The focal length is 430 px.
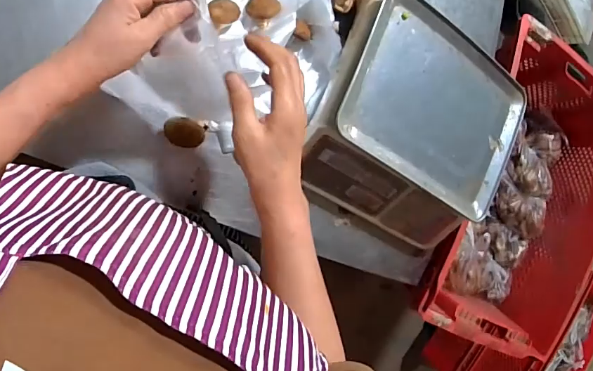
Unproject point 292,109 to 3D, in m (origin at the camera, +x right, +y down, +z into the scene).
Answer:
(-0.003, -0.069, 0.392)

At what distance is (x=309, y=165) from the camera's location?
62.4 centimetres

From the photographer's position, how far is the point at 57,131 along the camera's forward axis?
0.543 m

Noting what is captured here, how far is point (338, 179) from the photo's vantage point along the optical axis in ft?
2.104

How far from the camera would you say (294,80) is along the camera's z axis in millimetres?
401

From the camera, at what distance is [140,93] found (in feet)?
1.815

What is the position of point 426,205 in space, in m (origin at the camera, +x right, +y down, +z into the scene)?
(0.223, 0.036, 0.705)

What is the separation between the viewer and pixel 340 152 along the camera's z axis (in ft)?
1.975

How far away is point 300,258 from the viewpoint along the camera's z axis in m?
0.420

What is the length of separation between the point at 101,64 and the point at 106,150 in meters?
0.277

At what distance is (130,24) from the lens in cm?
32.3

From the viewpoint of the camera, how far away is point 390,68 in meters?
0.578

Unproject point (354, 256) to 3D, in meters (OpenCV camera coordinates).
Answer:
(0.105, 0.122, 0.749)

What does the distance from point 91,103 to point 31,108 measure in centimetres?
26.8
